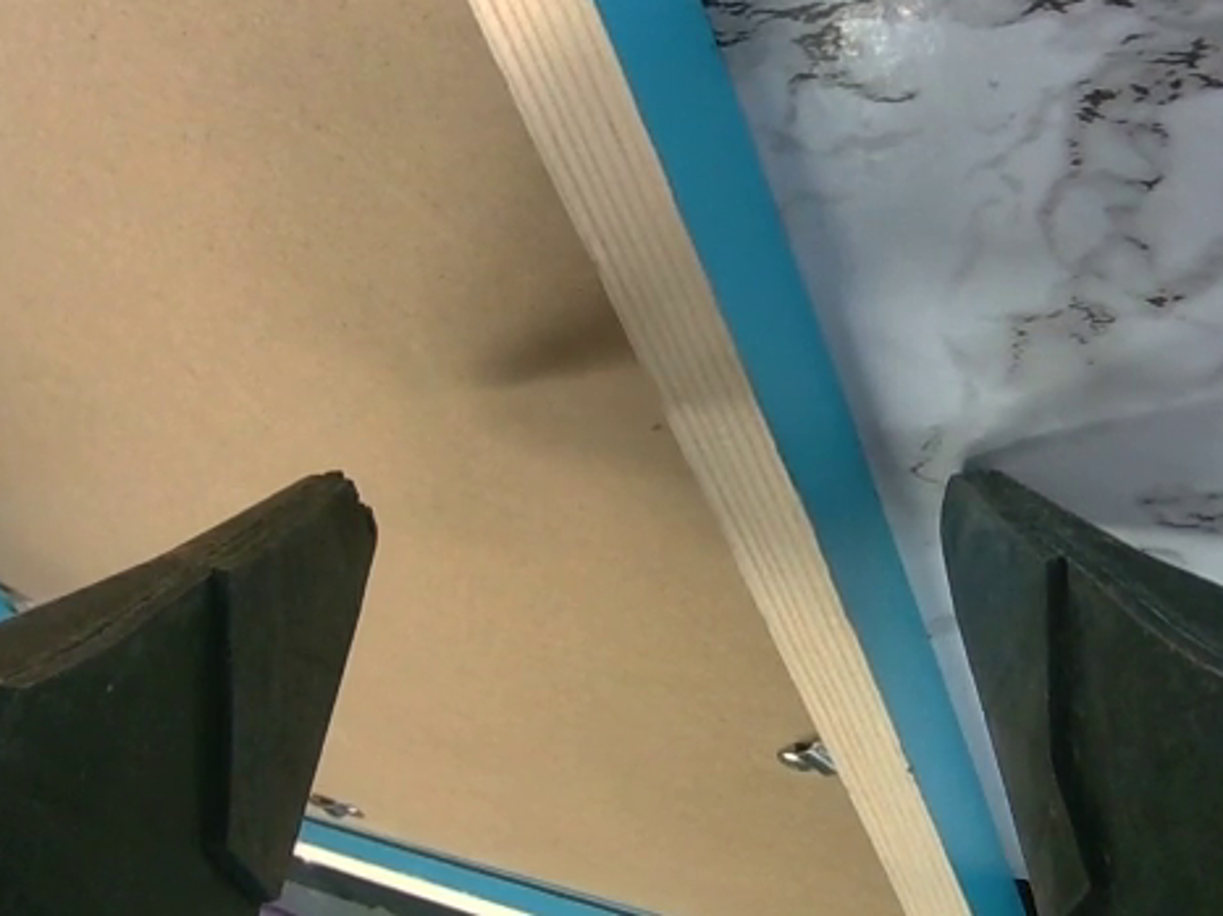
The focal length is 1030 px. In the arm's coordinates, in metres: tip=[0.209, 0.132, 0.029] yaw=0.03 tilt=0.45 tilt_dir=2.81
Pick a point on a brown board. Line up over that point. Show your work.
Brown board: pixel (208, 224)
Where the gripper would land: (686, 446)
Error right in the image ≈ -0.086 m
Error up in the image ≈ 0.019 m
Image right, in the arm's axes = (cos(yaw), sin(yaw)) = (cos(0.03), sin(0.03)) = (1.000, 0.030)
Image up, in the arm's axes = (-sin(yaw), cos(yaw)) = (-0.030, 1.000)
Move = error right × image right + error up × image up = -0.086 × (1.000, 0.030) + 0.019 × (-0.030, 1.000) = (-0.087, 0.016) m
New position = tip + move = (0.209, 0.132) + (-0.087, 0.016) = (0.122, 0.148) m
Distance to move = √((-0.087)² + 0.016²) = 0.088 m
Lined up before moving (within 0.02 m)? 0.088 ≥ 0.02, so no
